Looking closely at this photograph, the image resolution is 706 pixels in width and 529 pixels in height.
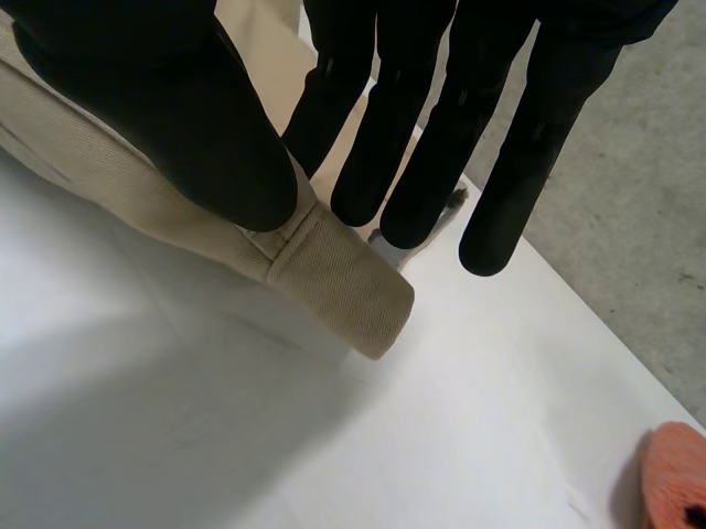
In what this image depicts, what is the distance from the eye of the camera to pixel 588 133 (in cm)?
53.9

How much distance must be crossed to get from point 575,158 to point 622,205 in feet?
0.270

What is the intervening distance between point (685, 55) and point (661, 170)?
0.123 metres

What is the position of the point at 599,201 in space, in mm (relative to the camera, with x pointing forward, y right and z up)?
(546, 317, 76)

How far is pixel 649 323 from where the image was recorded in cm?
54.3

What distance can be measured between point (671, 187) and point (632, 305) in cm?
15.1

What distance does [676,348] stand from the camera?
0.532 metres

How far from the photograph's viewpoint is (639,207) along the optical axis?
1.719 feet

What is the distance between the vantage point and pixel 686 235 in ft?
1.651

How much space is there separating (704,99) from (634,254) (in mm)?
183

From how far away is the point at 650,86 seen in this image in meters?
0.493

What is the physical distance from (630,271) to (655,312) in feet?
0.191

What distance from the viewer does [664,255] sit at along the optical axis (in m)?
0.520

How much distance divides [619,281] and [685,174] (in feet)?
0.474

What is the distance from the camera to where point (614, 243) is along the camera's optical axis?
54.7 centimetres

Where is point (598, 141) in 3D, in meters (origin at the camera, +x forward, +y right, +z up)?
(0.534, 0.309, 0.148)

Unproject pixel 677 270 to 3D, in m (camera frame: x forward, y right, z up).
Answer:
(0.515, 0.394, -0.012)

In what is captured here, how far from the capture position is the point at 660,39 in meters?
0.479
